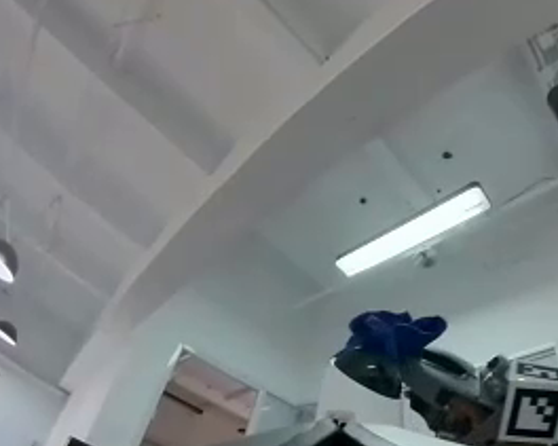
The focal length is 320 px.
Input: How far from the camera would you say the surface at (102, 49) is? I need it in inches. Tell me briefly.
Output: The depth of the surface at (102, 49) is 99.4 inches.
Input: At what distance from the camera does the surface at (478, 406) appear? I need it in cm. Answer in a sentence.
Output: From the lens, the surface at (478, 406) is about 25.2 centimetres away.
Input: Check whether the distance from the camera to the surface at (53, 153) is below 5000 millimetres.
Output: Yes
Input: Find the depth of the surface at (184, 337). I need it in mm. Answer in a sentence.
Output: The z-distance from the camera to the surface at (184, 337) is 2783 millimetres.
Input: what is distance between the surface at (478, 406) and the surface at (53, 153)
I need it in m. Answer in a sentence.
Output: A straight line from the surface at (478, 406) to the surface at (53, 153) would be 4.101 metres long.
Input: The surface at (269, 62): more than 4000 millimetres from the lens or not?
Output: No
